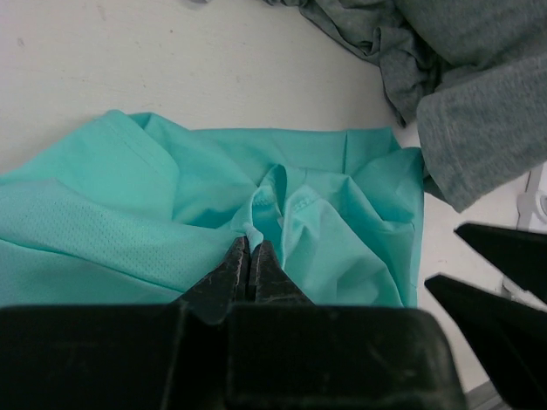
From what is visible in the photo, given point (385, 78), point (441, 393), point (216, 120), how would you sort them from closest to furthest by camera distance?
point (441, 393) → point (216, 120) → point (385, 78)

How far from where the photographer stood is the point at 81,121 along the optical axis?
0.792 feet

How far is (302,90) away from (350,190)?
12.6 cm

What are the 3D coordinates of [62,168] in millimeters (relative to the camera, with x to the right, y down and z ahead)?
(-123, -21, 197)

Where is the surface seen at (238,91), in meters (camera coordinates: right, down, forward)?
(-0.033, -0.106, 0.319)

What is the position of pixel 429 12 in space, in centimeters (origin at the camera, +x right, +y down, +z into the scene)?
(17.5, -21.5, 38.4)

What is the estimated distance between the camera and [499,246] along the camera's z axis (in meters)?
0.212

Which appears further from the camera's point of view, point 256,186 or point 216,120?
point 216,120

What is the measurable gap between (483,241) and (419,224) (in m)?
0.106

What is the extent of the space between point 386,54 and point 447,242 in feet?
0.837

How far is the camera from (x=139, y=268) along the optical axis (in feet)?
0.571

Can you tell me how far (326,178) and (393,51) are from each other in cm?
23.4

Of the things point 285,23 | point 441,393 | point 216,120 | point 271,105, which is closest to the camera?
point 441,393

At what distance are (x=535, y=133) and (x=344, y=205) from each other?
0.153 metres

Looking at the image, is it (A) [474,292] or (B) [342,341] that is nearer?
(B) [342,341]

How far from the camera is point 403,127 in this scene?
44.3 centimetres

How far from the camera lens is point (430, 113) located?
0.996ft

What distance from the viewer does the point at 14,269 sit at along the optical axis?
6.53 inches

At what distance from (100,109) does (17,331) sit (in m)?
0.254

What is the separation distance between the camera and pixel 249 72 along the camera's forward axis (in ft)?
1.084

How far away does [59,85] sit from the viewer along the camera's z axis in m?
0.238

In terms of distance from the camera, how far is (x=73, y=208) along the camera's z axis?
0.172 m

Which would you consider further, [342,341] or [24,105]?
[24,105]
